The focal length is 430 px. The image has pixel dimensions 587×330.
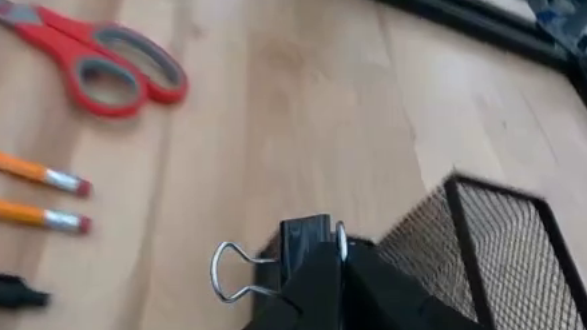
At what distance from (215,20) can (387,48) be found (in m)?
0.17

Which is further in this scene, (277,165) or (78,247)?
(277,165)

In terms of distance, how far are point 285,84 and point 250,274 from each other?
158 millimetres

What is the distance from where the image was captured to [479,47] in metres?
0.51

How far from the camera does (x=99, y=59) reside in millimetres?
255

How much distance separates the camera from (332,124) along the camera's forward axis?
0.32 m

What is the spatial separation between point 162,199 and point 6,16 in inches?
5.78

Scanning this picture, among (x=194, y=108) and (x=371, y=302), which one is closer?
(x=371, y=302)

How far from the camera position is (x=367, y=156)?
0.32m

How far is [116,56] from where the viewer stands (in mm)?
262

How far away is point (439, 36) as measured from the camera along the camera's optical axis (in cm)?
48.7

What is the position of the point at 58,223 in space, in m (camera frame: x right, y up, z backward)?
(-0.108, -0.027, -0.196)

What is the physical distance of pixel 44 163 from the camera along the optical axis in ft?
0.71

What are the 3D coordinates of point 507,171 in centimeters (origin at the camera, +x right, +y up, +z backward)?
(19.1, -0.6, -38.1)

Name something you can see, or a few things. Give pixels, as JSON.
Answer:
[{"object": "black clip", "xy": [296, 253]}]

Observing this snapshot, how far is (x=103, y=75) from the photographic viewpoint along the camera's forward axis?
0.861ft

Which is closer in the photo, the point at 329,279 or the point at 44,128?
the point at 329,279

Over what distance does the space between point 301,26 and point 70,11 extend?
185 millimetres
